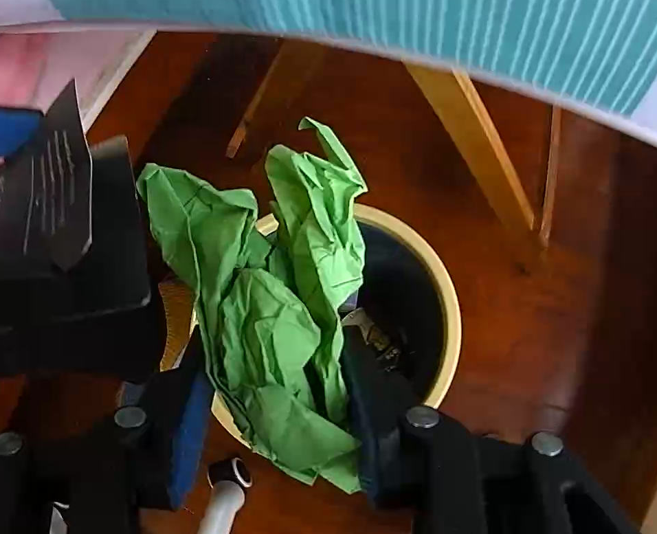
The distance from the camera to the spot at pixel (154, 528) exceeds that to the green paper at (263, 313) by 17 in.
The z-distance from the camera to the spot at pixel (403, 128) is 27 in.
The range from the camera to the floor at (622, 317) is 22 in.
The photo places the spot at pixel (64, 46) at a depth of 14 in.
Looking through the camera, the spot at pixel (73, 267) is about 3 in away.
